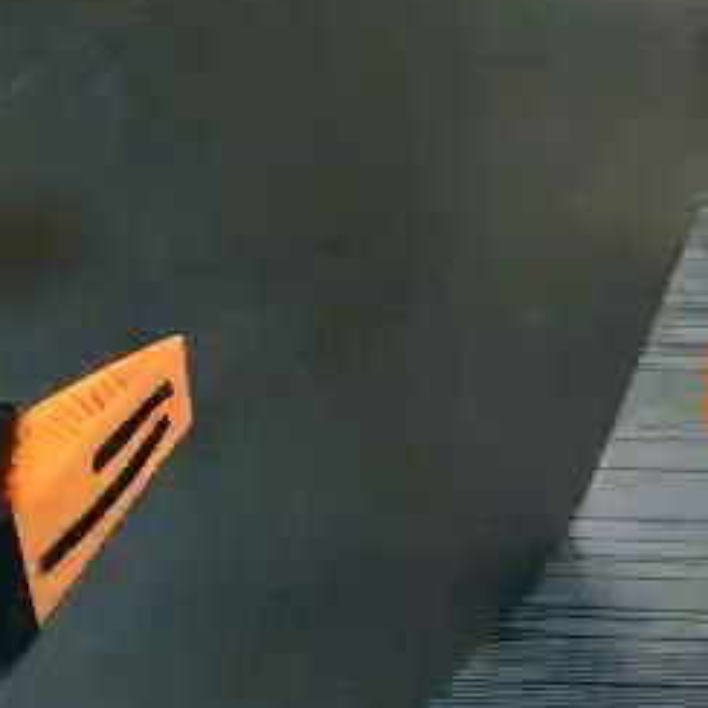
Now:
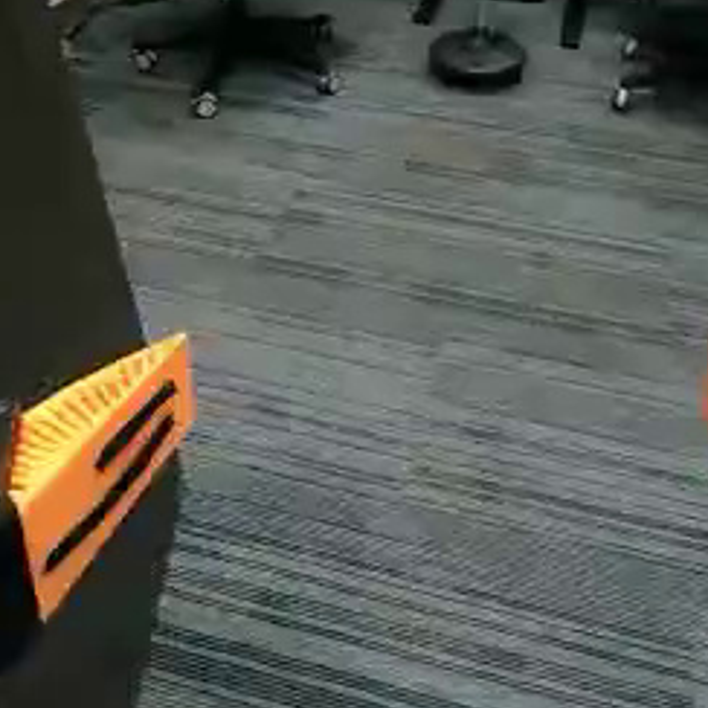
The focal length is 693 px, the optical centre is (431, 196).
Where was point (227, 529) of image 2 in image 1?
hidden
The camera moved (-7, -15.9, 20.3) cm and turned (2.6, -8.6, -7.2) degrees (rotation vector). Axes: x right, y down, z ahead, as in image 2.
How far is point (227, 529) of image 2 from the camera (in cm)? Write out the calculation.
Match in image 1: hidden, so can't triangulate
Depth by eye ≈ 105.6 cm
